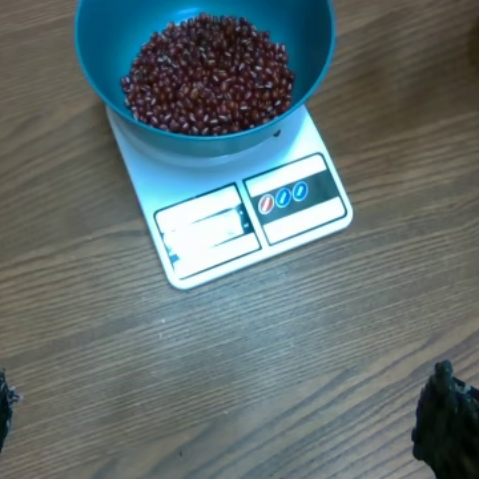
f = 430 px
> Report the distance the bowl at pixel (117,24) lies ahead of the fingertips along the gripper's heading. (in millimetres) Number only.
278
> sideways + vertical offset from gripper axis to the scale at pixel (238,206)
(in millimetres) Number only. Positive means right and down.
[13, 50]
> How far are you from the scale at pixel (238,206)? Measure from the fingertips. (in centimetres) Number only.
24
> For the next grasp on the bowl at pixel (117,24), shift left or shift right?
left
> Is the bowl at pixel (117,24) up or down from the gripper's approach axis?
up
